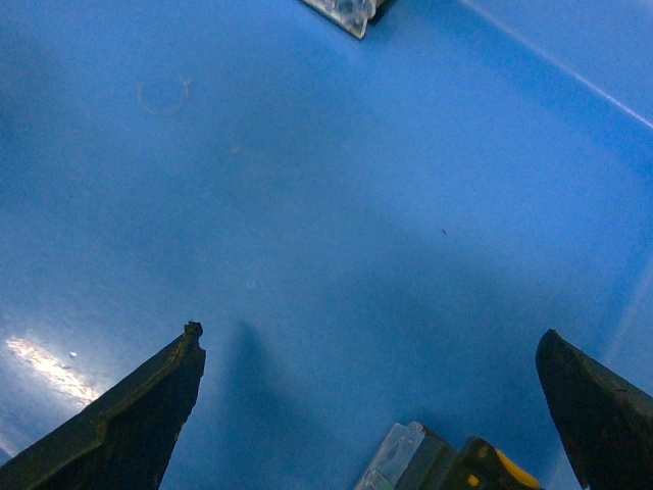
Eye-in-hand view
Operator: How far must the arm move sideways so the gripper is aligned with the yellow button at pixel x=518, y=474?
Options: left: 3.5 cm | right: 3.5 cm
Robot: right: 3.5 cm
